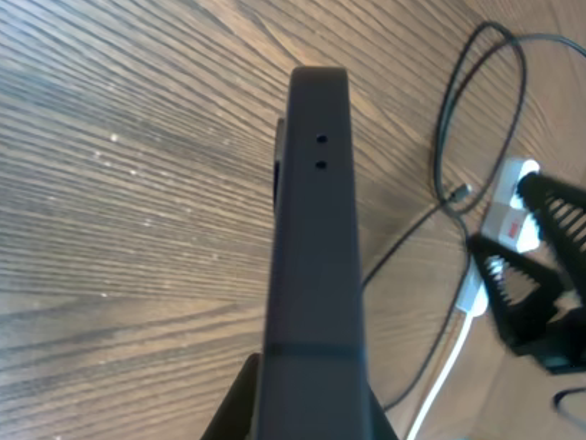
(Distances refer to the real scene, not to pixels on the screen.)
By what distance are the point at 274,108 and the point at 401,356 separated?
1.247 ft

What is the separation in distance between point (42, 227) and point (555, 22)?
0.581m

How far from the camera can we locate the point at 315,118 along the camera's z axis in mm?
98

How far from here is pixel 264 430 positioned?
0.062 meters

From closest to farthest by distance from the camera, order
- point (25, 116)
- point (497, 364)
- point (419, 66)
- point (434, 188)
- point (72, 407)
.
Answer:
point (25, 116) → point (72, 407) → point (419, 66) → point (434, 188) → point (497, 364)

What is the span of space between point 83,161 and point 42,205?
2.6 centimetres

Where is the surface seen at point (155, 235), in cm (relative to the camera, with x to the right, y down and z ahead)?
(-7.3, 0.8, 24.6)

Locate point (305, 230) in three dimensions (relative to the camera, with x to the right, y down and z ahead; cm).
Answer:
(0.2, 0.2, 8.0)

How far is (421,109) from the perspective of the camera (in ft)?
1.290

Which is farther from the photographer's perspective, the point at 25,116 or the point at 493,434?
the point at 493,434

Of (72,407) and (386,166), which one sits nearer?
(72,407)

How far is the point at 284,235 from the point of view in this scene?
0.079 meters

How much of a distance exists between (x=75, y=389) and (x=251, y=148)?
0.162 meters

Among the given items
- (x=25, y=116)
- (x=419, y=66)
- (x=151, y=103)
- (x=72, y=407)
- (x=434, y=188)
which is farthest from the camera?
(x=434, y=188)

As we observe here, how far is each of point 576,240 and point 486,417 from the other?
81.6 centimetres

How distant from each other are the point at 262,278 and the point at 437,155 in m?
0.218

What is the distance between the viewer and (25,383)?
222 mm

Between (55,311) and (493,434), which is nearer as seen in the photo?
(55,311)

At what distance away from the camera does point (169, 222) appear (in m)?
0.250

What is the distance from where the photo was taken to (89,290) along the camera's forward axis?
229 mm

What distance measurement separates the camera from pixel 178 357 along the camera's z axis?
0.948 ft

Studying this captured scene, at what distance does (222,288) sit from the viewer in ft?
0.972

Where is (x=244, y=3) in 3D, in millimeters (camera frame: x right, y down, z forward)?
(-25, -111, 236)
